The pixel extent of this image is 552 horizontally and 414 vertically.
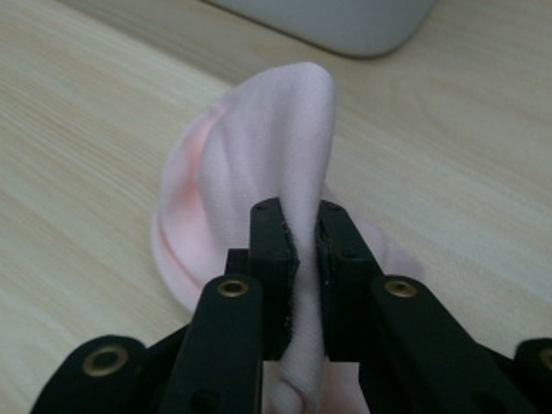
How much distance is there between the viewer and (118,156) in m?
0.180

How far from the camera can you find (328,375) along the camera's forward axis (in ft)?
0.403

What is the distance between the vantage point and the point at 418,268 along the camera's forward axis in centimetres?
15.1

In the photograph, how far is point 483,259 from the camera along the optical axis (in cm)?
15.3

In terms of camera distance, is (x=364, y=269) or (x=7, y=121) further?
(x=7, y=121)

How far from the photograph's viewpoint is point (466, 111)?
7.17 inches

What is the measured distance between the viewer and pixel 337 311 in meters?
0.078

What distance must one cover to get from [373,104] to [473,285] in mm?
94

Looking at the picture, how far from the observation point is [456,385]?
49 millimetres

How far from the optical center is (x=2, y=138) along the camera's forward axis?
187 millimetres

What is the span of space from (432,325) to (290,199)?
48 mm

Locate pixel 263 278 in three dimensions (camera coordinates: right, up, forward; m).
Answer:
(-0.003, -0.015, 0.078)

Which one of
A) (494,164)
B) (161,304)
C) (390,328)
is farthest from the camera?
(494,164)

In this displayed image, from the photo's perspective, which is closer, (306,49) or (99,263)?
(99,263)

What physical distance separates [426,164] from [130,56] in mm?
167

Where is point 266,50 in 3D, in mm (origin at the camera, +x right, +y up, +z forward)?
(-5, 85, 202)

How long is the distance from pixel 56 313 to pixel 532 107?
0.233 m
